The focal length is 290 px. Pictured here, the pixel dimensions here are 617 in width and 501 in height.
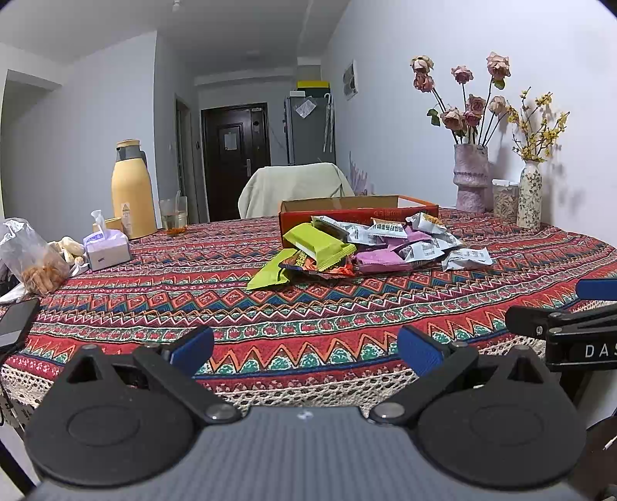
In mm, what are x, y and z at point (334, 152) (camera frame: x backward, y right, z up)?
(-3206, 333, 1215)

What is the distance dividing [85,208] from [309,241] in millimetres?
3260

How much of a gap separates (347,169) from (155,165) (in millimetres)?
1973

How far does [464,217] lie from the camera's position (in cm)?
74.9

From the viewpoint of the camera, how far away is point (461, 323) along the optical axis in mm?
248

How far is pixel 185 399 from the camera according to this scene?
2.42 inches

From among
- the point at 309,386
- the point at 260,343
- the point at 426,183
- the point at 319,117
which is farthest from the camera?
the point at 319,117

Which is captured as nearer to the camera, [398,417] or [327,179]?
[398,417]

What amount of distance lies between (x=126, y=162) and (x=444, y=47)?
1.345m

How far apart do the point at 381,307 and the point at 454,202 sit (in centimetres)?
107.2

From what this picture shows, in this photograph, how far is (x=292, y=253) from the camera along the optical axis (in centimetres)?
43.9

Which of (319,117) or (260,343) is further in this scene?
(319,117)

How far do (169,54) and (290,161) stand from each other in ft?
6.906

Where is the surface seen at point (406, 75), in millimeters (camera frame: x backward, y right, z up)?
(-1337, 570, 1034)

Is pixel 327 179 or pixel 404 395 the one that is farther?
pixel 327 179

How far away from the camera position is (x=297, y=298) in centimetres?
33.3

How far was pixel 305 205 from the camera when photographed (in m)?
0.733

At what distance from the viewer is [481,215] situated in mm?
800

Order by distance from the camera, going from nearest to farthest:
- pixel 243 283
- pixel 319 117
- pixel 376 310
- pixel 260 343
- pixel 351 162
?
1. pixel 260 343
2. pixel 376 310
3. pixel 243 283
4. pixel 351 162
5. pixel 319 117

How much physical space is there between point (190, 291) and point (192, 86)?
4.744 meters

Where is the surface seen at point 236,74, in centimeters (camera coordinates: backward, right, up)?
(-399.4, -115.1, 302.6)

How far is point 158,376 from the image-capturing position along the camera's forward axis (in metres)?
0.070

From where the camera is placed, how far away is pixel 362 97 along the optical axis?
2.096 meters
